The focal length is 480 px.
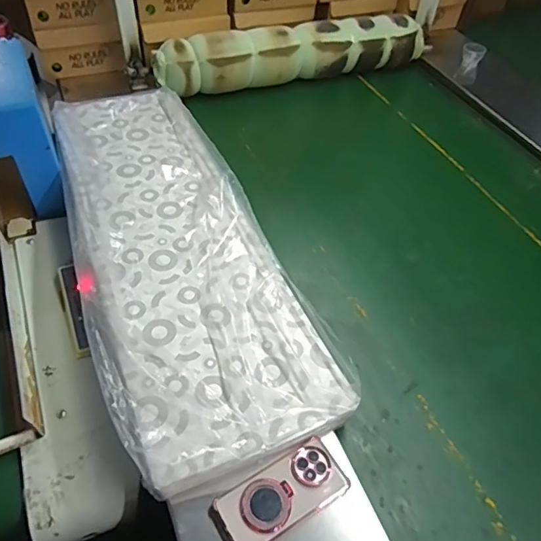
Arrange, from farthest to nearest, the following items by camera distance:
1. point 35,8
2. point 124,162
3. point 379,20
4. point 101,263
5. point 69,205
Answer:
1. point 379,20
2. point 35,8
3. point 124,162
4. point 69,205
5. point 101,263

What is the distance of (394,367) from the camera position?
776 millimetres

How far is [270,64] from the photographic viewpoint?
4.187 feet

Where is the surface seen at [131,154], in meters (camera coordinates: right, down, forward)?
(-0.290, -0.244, 1.009)

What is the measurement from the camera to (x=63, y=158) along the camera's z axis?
3.203 feet

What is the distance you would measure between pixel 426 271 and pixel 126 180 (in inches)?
24.09

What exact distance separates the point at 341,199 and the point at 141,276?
470mm

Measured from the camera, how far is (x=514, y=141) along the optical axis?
127.0 cm

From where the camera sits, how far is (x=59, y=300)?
0.871 m

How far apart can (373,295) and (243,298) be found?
0.253m

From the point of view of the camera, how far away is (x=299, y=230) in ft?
3.140

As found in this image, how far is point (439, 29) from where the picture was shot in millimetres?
1559

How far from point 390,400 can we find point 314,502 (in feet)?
0.675

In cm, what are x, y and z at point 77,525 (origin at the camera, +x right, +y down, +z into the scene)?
(-25.9, 34.2, 65.0)

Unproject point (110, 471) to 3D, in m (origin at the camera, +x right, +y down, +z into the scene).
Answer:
(-0.229, 0.287, 0.691)

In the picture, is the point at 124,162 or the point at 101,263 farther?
the point at 124,162

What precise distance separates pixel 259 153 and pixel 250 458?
0.732 metres

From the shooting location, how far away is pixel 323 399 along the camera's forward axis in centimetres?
66.8

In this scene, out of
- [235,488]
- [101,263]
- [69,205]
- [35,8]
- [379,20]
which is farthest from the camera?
[379,20]

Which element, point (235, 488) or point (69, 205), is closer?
point (235, 488)

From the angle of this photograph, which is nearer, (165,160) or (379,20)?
(165,160)

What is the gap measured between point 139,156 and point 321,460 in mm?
706

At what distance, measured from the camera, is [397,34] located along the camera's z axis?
1.355m
